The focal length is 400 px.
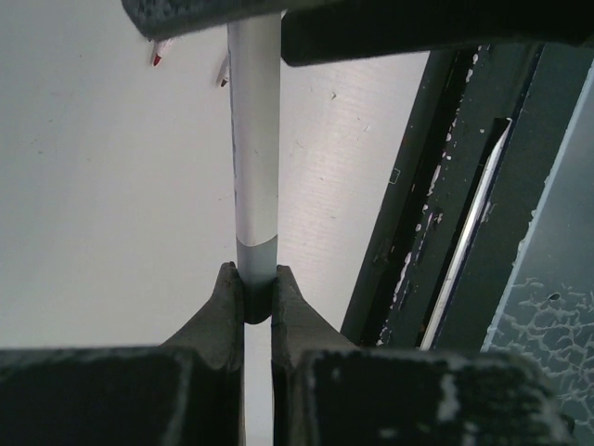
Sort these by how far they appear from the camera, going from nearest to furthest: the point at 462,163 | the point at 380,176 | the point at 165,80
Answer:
the point at 165,80
the point at 380,176
the point at 462,163

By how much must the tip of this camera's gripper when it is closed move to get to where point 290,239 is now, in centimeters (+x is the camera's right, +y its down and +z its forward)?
(0.8, -0.5, 17.7)

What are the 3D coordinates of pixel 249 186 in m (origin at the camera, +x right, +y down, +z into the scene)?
(-0.013, -0.010, 0.104)

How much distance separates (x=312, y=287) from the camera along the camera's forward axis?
0.343 m

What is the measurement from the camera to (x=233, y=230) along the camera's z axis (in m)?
0.308

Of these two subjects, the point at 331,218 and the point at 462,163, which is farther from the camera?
the point at 462,163

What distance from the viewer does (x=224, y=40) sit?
0.275m

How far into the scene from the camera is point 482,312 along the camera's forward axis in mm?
406

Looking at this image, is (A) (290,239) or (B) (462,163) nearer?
(A) (290,239)

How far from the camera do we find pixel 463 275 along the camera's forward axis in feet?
1.270

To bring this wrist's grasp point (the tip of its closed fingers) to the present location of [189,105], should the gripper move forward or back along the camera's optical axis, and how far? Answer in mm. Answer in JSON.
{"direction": "forward", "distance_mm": 128}

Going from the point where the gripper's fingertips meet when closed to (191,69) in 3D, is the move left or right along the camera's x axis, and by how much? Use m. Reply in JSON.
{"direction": "left", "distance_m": 0.060}

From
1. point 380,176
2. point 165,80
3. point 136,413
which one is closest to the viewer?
point 136,413

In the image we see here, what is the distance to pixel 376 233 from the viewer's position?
35.3 centimetres

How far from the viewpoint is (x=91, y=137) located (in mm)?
260

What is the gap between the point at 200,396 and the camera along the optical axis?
0.125ft

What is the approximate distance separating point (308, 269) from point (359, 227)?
0.057 metres

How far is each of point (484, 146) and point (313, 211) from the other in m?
0.167

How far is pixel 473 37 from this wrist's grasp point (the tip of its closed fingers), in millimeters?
98

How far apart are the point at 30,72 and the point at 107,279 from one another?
0.485 feet

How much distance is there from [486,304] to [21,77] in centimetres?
43.3

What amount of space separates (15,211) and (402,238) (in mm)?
306

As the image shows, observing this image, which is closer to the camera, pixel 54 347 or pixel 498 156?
pixel 54 347

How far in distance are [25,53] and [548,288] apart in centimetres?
50.0

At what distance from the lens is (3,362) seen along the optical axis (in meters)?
0.032

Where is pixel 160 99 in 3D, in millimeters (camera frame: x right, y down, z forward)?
(-95, -85, 269)

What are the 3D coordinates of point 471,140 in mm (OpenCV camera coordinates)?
(151, -72, 359)
